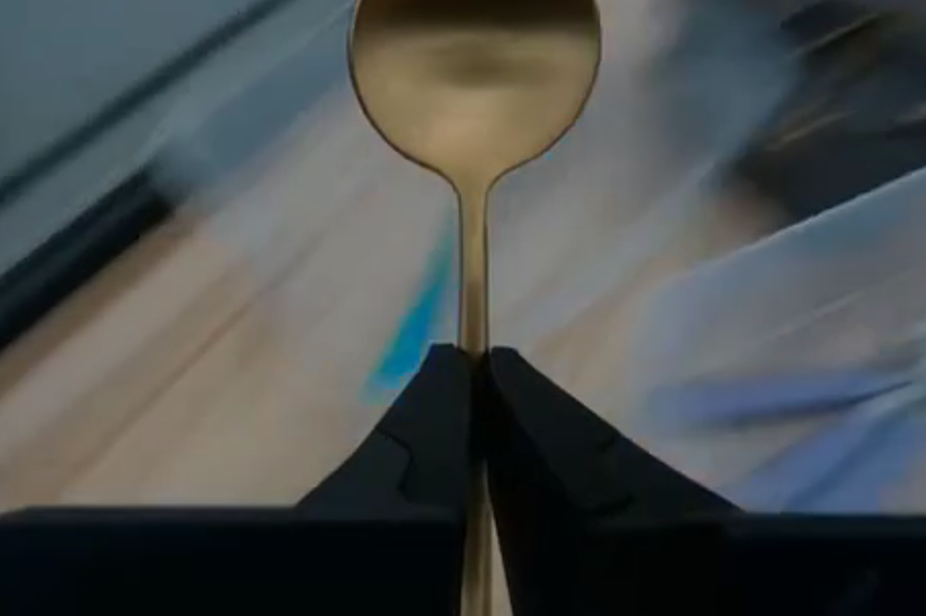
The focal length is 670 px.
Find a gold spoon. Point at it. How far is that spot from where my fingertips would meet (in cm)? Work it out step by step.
Where the fingertips would meet: at (486, 388), depth ≈ 11.0 cm
Gold spoon: at (476, 27), depth ≈ 11.3 cm
Forward = object depth - fingertip depth = 11.3 - 11.0 = 0.3 cm
Right of the fingertips ≈ -0.1 cm
Down from the fingertips ≈ -6.1 cm
Distance = sqrt(forward^2 + right^2 + down^2) = sqrt(0.3^2 + (-0.1)^2 + (-6.1)^2) = 6.1 cm
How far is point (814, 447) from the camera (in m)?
0.230
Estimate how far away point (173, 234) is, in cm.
29.2
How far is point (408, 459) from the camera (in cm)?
6.8
